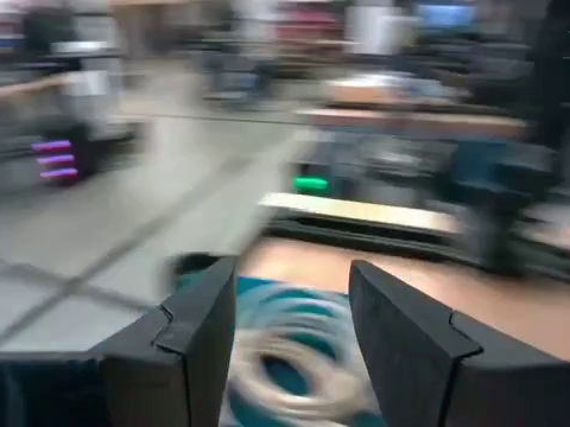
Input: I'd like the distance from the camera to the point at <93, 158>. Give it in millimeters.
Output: 3282 millimeters
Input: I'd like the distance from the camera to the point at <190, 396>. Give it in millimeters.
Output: 62 millimeters
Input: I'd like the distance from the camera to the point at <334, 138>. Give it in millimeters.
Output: 1753 millimeters
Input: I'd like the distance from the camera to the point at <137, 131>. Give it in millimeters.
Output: 3807 millimeters
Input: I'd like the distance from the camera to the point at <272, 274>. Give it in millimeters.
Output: 579 millimeters
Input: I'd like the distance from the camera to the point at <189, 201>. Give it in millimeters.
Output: 2896 millimeters
